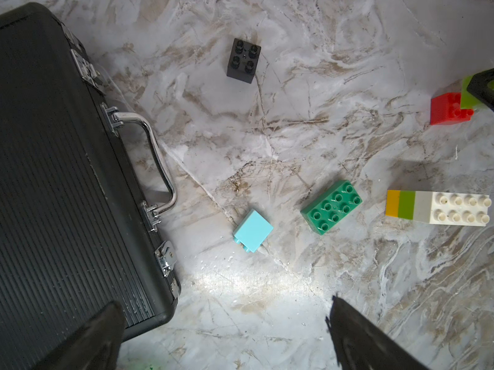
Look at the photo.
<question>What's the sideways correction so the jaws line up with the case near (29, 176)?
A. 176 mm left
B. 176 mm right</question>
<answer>A.</answer>
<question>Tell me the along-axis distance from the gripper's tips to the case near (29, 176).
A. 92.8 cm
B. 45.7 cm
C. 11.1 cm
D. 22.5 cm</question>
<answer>C.</answer>
